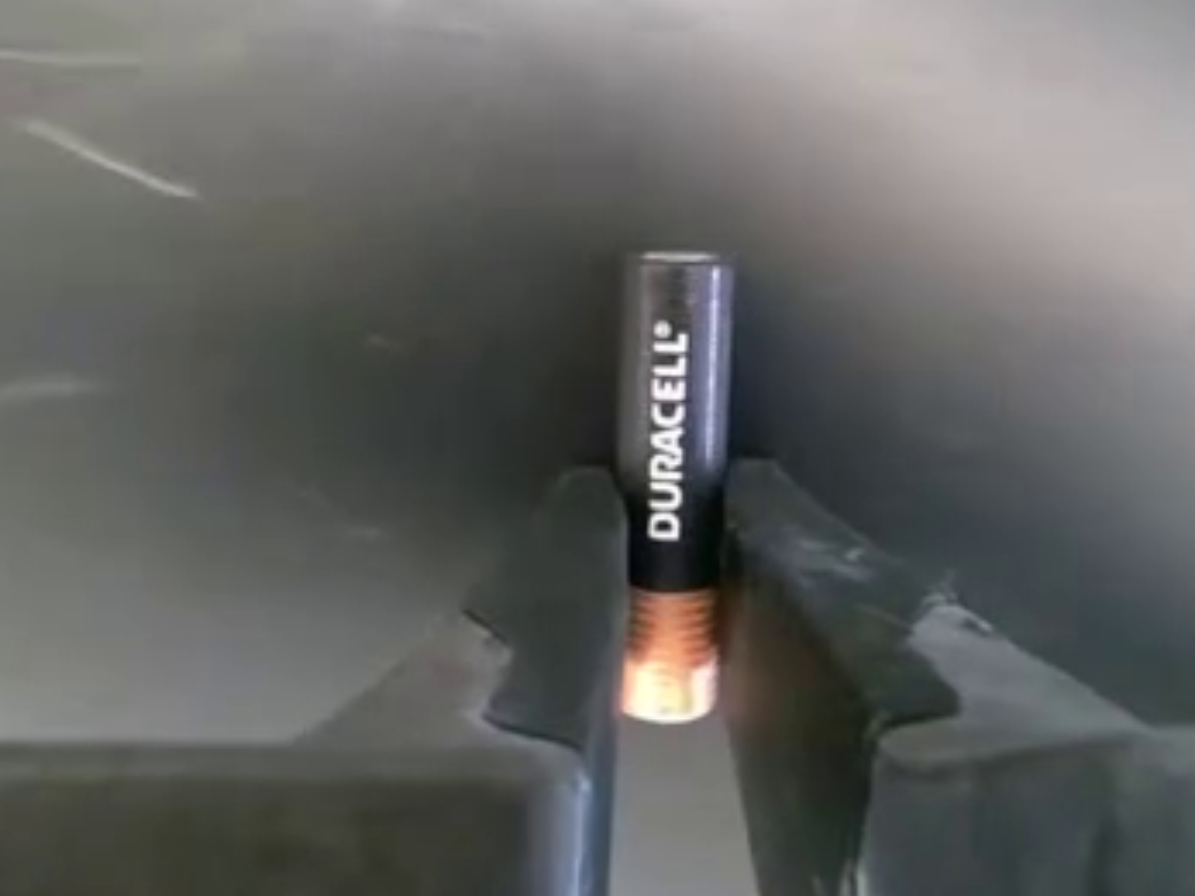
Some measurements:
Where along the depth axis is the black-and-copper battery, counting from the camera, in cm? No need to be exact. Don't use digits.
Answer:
Ten centimetres
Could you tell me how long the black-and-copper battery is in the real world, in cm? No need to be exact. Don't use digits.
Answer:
Four centimetres
